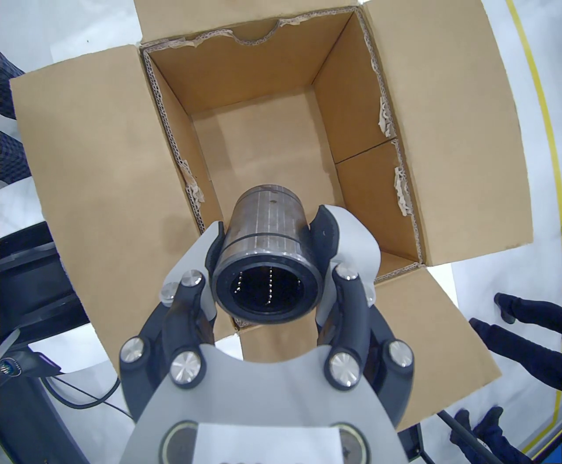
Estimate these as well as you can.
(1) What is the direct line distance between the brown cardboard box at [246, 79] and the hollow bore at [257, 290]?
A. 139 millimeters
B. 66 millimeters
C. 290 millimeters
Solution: C.
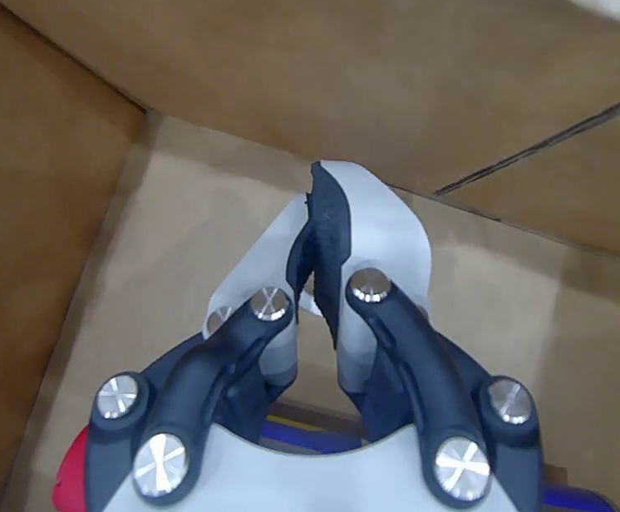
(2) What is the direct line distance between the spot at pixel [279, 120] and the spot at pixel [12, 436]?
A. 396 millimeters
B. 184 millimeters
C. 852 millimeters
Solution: B.
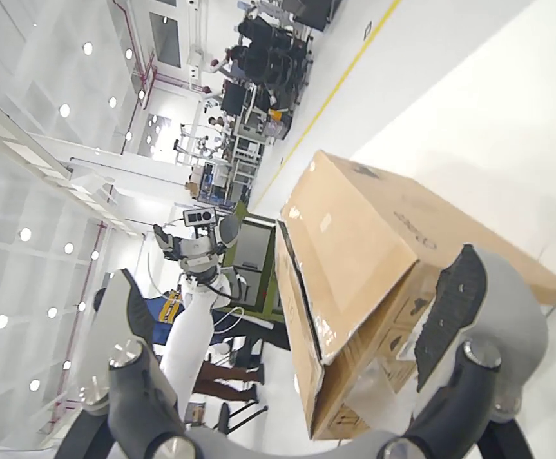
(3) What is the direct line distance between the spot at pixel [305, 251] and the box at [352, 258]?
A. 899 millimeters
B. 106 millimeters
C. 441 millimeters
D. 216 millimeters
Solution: B.
